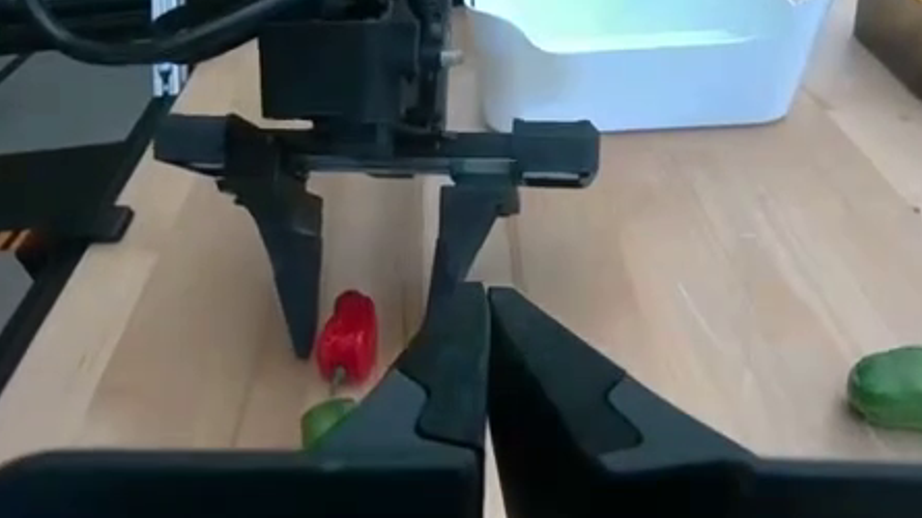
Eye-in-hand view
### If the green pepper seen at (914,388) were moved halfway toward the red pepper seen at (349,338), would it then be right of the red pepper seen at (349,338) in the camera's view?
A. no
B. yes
B.

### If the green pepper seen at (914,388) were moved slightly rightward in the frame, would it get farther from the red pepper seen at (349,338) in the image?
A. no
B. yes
B.

